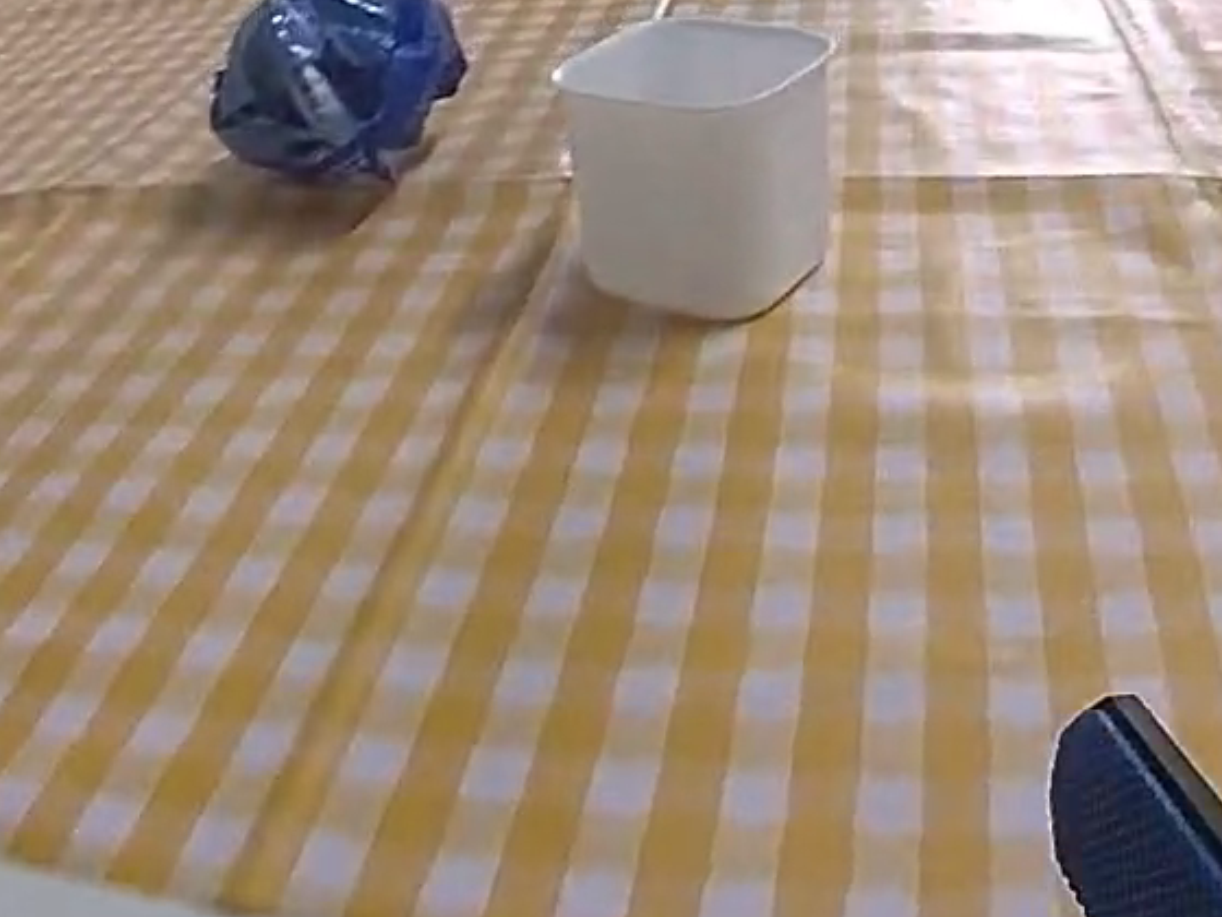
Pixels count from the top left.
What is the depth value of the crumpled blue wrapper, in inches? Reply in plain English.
Roughly 15.5 inches from the viewpoint.
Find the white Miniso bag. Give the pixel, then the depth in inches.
I don't see any white Miniso bag in this image.
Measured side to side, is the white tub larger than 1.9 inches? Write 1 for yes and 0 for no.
1
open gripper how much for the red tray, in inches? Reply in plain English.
I can't find the red tray in this picture.
